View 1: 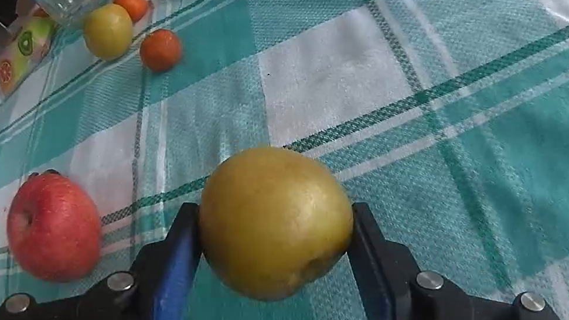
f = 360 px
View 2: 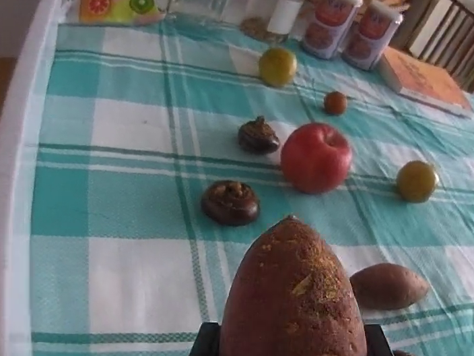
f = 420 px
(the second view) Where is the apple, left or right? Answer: right
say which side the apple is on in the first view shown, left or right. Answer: left
